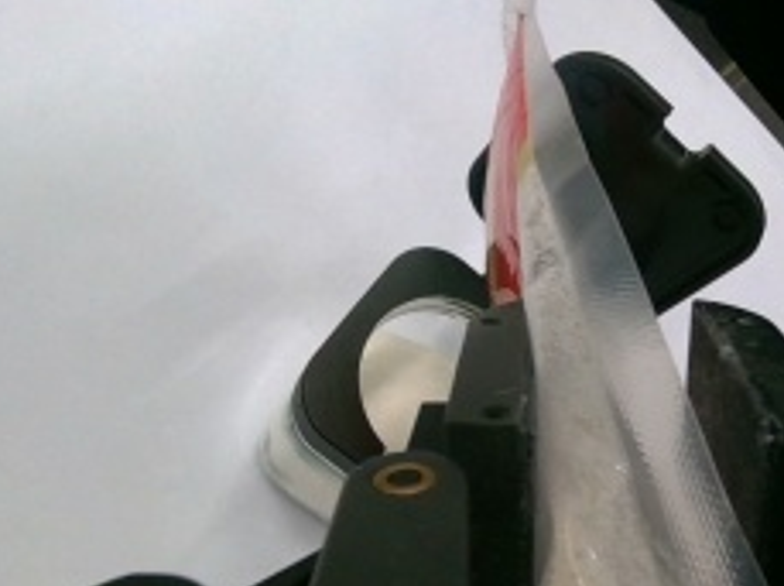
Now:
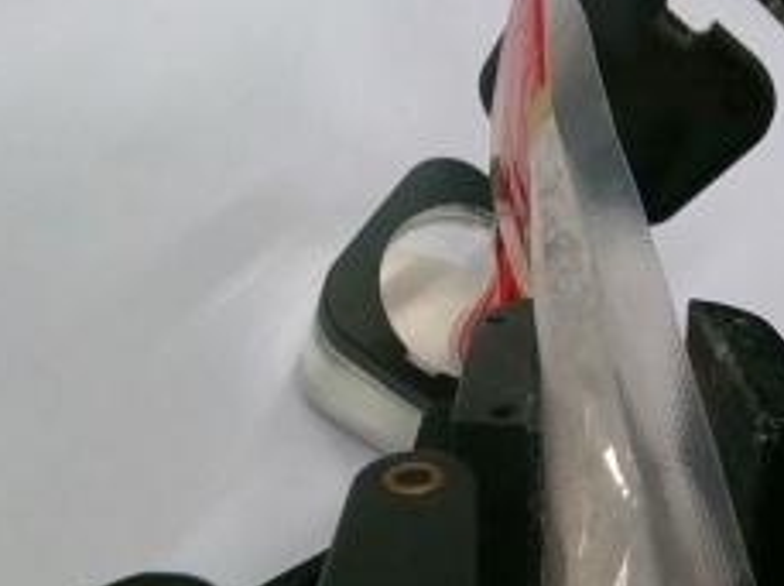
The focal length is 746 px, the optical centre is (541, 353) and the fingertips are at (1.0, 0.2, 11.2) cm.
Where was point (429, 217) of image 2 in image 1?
[414, 306]
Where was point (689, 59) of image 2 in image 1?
[683, 175]
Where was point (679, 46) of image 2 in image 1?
[675, 164]
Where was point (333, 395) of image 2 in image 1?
[299, 481]
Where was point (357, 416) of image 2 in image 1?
[322, 504]
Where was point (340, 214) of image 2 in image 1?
[312, 289]
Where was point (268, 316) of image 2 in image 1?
[233, 392]
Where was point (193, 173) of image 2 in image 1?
[163, 239]
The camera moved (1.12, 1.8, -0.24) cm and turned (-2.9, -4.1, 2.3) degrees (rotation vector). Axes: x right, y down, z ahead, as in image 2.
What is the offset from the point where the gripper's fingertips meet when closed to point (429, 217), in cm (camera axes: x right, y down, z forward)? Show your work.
Match in image 1: (414, 306)
Lens distortion: small
Without the rotation = (414, 306) rotated by (2.9, 4.1, -2.3) degrees = (465, 273)
Disparity in y = 273 - 217 = 56 px
Pixels from centre = 273 - 353 = -80 px
Depth = (focal length · move down - pixels from centre · move ahead) / disparity = (746 · 1.8 - (-80) · (-0.24)) / 56 = (1342.8 - 19.2) / 56 = 1323.6 / 56 = 23.6 cm
Right of the camera = (x - centre x) · depth / focal length = (429 - 541) · 23.6 / 746 = -3.5 cm
Down from the camera = (y - centre y) · depth / focal length = (217 - 353) · 23.6 / 746 = -4.3 cm
Offset = (right, down, depth) - fingertips = (-3.5, -4.3, 23.6) - (1.0, 0.2, 11.2) = (-4.5, -4.5, 12.4) cm
Would the fingertips close on that exact spot? no
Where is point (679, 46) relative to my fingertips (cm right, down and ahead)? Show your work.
Match in image 1: (675, 164)
Lens distortion: small
Without the rotation = (675, 164) rotated by (2.9, 4.1, -2.3) degrees = (725, 113)
Disparity in y = 113 - 46 = 67 px
Pixels from centre = 113 - 353 = -240 px
Depth = (focal length · move down - pixels from centre · move ahead) / disparity = (746 · 1.8 - (-240) · (-0.24)) / 67 = (1342.8 - 57.6) / 67 = 1285.2 / 67 = 19.2 cm
Right of the camera = (x - centre x) · depth / focal length = (679 - 541) · 19.2 / 746 = 3.6 cm
Down from the camera = (y - centre y) · depth / focal length = (46 - 353) · 19.2 / 746 = -7.9 cm
Offset = (right, down, depth) - fingertips = (3.6, -7.9, 19.2) - (1.0, 0.2, 11.2) = (2.6, -8.1, 8.0) cm
Would the fingertips close on that exact spot? no
